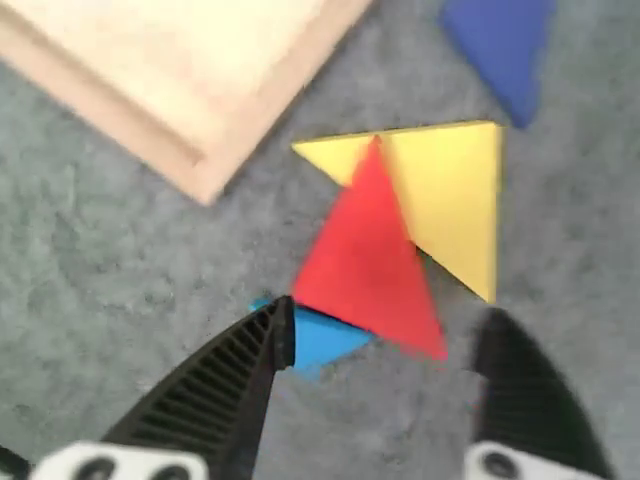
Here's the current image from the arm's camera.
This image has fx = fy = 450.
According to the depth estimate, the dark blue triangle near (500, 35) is 0.15 meters from the camera.
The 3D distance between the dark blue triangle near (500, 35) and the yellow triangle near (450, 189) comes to 0.05 meters.
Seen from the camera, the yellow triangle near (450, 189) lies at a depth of 0.16 meters.
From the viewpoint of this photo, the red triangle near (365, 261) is 0.17 meters away.
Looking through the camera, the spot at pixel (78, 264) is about 0.17 meters away.
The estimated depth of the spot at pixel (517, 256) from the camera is 0.18 meters.
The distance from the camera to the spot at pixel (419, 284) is 0.17 meters.
